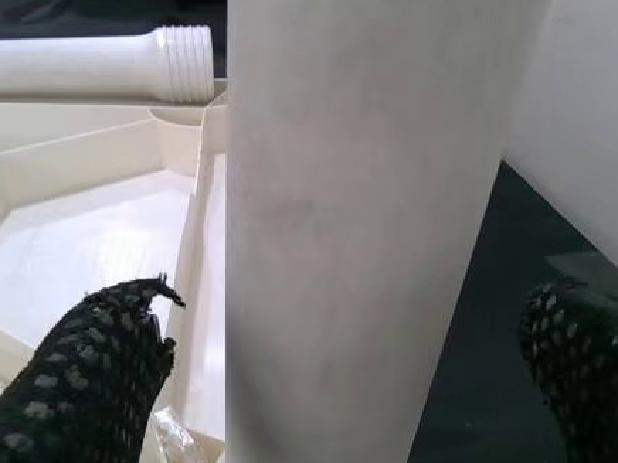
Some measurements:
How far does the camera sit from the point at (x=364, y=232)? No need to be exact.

0.07m from the camera.

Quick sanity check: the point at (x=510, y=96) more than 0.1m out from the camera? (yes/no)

No

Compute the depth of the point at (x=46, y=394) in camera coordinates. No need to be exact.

Looks like 0.06m.

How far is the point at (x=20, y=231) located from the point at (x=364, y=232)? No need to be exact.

The distance is about 0.24m.

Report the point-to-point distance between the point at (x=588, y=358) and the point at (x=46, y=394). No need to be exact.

They're about 0.07m apart.

